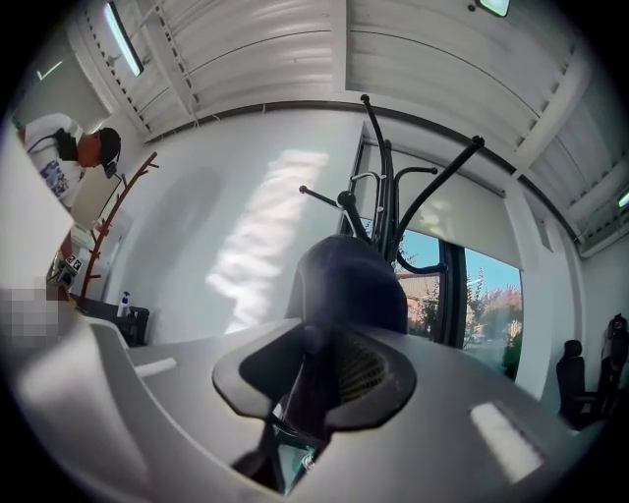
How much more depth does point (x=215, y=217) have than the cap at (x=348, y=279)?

19.5 in

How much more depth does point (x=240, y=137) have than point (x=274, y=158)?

6.1 in

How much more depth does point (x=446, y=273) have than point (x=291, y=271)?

8.5 in

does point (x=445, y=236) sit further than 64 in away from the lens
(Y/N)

N

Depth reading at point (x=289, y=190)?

25.0 in

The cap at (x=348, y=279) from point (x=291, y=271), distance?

15.9 in

